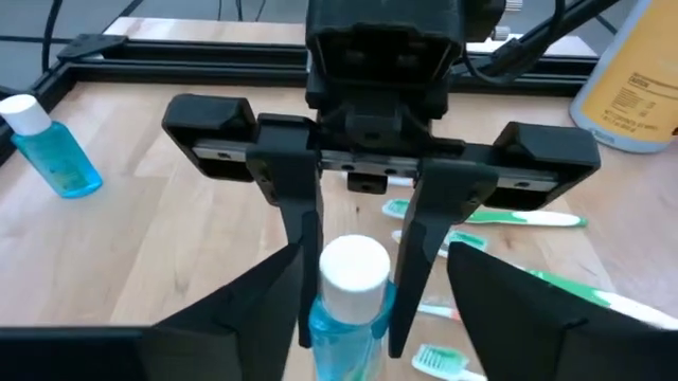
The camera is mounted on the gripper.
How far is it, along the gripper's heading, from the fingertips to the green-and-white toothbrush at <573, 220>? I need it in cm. 17.8 centimetres
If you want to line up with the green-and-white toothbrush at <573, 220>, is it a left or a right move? right
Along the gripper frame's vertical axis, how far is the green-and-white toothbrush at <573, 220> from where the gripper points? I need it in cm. down: 6.9 centimetres
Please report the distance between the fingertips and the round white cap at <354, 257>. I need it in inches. 0.3 inches
